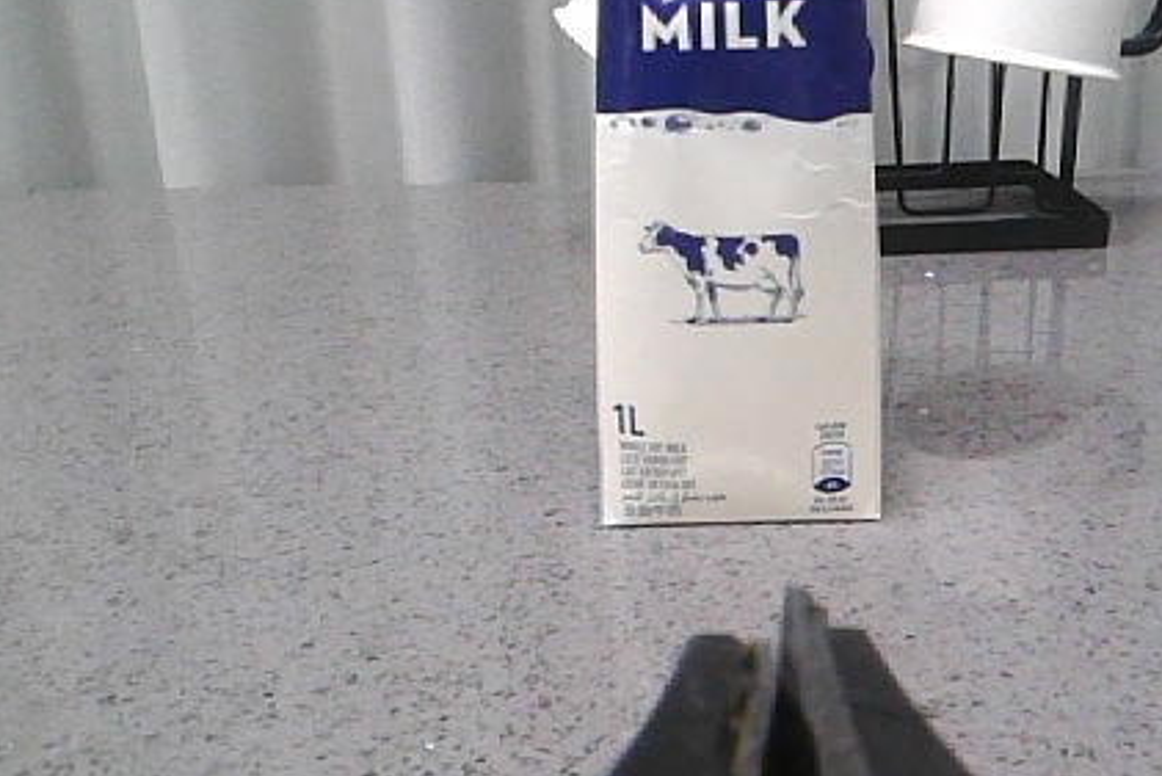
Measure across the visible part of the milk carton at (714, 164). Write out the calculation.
Physical size ≈ 6.5 cm
Edges: (595, 168), (874, 160)
Apparent size = sqrt((874 - 595)^2 + (168 - 160)^2) = 279 px
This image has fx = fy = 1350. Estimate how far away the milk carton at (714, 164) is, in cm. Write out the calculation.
Depth = focal length * physical size / apparent size = 1350 * 6.5 / 279 = 31.5 cm
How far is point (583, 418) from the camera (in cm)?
43.1
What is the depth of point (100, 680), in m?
0.295
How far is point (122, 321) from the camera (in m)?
0.532
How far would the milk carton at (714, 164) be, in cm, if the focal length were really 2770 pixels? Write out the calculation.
Depth = focal length * physical size / apparent size = 2770 * 6.5 / 279 = 64.5 cm
